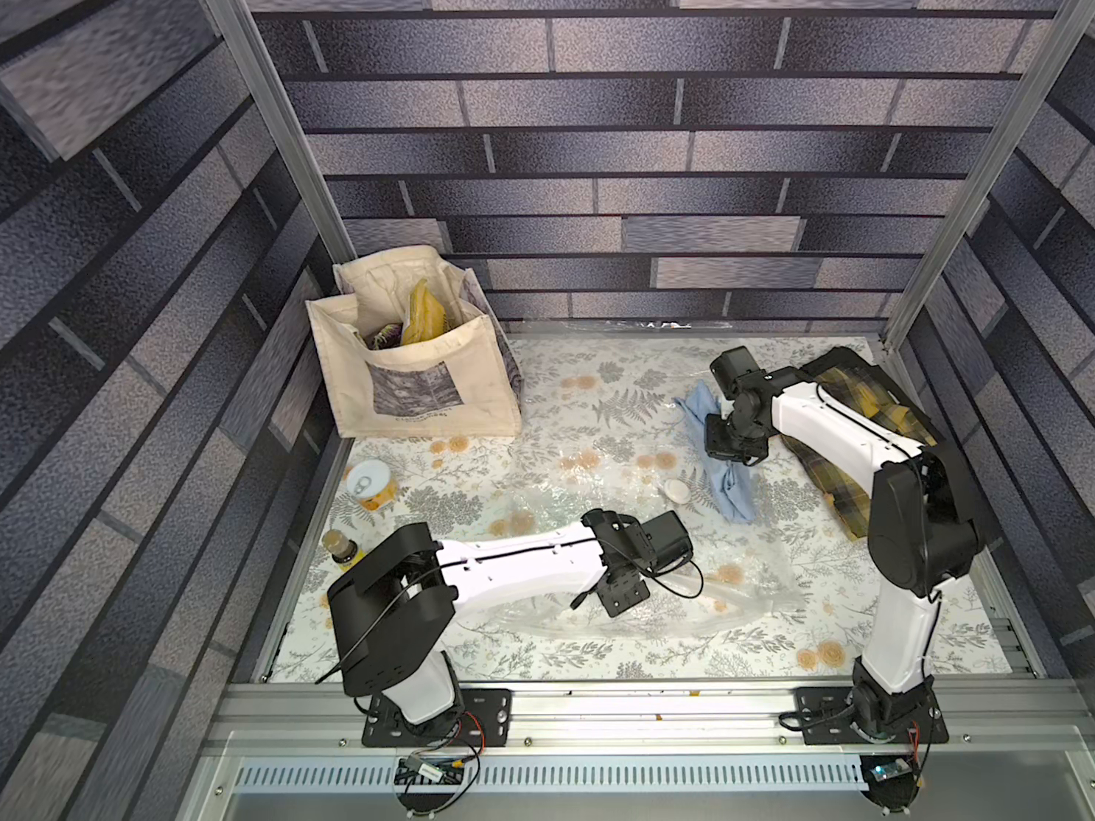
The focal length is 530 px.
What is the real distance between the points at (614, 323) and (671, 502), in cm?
46.9
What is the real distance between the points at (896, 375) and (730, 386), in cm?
64.5
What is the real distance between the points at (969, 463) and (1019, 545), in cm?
16.8
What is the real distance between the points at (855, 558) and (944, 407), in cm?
41.2
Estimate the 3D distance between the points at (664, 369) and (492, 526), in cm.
49.5
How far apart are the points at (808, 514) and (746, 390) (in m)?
0.38
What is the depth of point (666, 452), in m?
1.04
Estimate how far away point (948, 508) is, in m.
0.54
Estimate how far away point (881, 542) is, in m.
0.54
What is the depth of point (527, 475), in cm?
100.7
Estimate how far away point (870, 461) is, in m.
0.55
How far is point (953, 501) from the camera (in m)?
0.52
